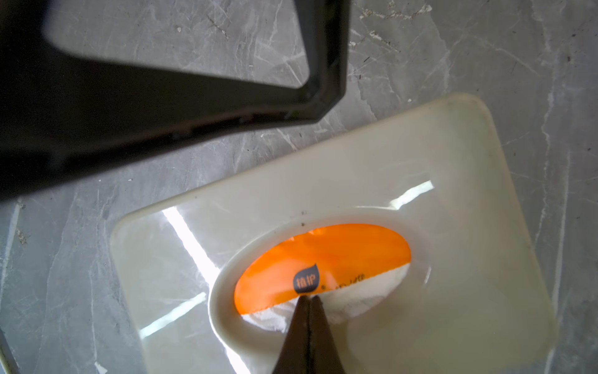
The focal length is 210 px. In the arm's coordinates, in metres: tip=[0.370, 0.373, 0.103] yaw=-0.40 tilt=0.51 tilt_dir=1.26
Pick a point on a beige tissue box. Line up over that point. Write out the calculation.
Beige tissue box: pixel (355, 168)
Where the gripper would land: (311, 253)
Error right in the picture: about 0.022 m
Error up in the picture: about 0.058 m
Picture right, in the arm's axes = (cos(yaw), sin(yaw)) = (cos(-0.40), sin(-0.40)) = (0.921, -0.389)
Picture up, in the arm's axes = (-sin(yaw), cos(yaw)) = (0.389, 0.921)
Move = error right * picture right + error up * picture up = 0.022 * (0.921, -0.389) + 0.058 * (0.389, 0.921) = (0.043, 0.045) m
Goal = tip + move = (0.370, 0.373) + (0.043, 0.045) = (0.413, 0.418) m
Length of the move = sqrt(0.043^2 + 0.045^2) = 0.062 m
Lined up already (within 0.02 m)? 0.062 >= 0.02, so no
